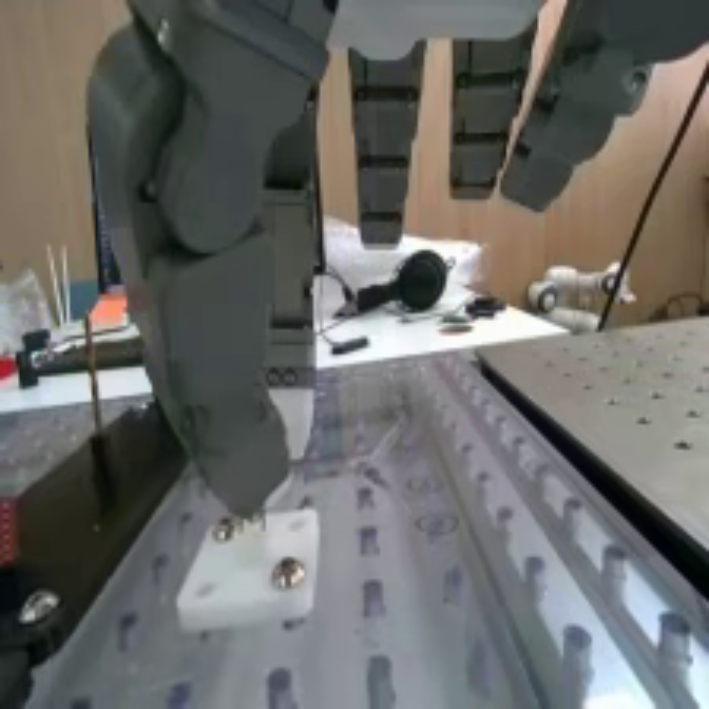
What's the depth of the small white block near [245, 590] in this frame? Report lengths in m. Leave out the unit. 0.128
I'd like to know how much farther point [571, 245] is than point [229, 590] from where the camera is. Report lengths in m. Leave out the unit. 2.516
Which is at a greater distance from the camera, point [621, 185] or point [549, 542]? point [621, 185]
How far is point [232, 545] from me, looking through this camera? Report lengths in m. Leave out the unit. 0.146
What's the camera depth reading for point [286, 542]? Report lengths in m. Leave out the unit. 0.144
the depth at point [153, 577]? Report lengths in m. Leave out the unit. 0.147
